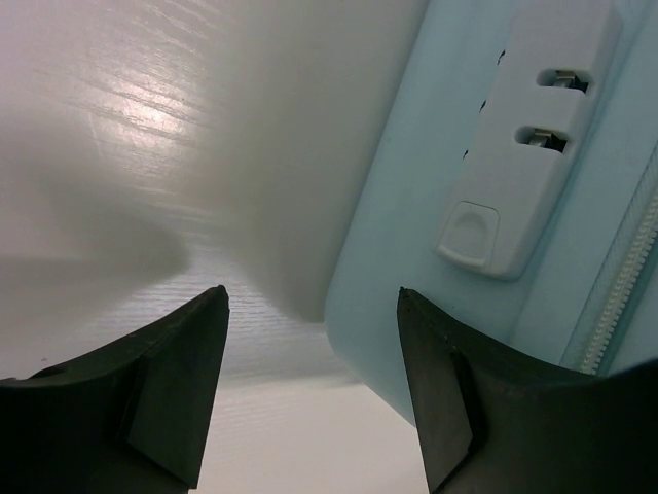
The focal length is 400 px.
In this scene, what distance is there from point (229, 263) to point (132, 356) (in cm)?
8.7

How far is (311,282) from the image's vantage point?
7.92 inches

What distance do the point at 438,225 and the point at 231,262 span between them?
0.09 metres

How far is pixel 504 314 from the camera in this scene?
0.394 ft

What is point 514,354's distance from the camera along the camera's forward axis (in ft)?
0.28

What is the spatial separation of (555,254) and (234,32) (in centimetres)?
12.7

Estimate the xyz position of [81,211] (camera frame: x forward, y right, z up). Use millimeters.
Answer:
(128, -80, 12)

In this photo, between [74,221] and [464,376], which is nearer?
[464,376]

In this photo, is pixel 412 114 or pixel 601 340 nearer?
pixel 601 340

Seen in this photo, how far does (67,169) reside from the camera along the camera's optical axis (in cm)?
12.2

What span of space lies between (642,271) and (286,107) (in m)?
0.13

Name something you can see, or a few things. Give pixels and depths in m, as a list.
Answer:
- pale lock panel (524, 144): 0.120 m
- shell (411, 206): 0.161 m

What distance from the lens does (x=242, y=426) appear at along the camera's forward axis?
20.2cm

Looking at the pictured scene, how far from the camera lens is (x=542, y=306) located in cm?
11.2

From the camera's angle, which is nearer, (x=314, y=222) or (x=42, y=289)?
(x=42, y=289)

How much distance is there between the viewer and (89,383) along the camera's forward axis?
0.06 m

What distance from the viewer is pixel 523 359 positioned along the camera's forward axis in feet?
0.27

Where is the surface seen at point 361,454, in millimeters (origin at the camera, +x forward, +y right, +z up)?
(285, 20, -147)
